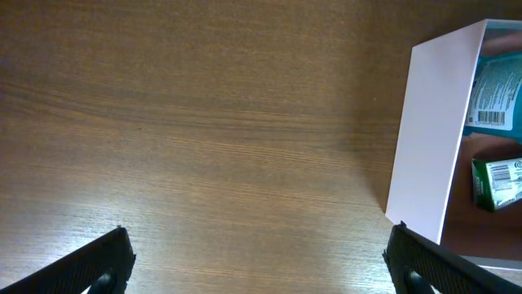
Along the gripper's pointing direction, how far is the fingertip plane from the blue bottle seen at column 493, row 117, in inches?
Estimated 5.0 inches.
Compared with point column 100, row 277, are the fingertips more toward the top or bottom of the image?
The fingertips are nearer the top of the image than point column 100, row 277.
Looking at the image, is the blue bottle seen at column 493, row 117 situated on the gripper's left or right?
It's right for the blue bottle seen at column 493, row 117.
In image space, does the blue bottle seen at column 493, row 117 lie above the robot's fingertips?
Yes.
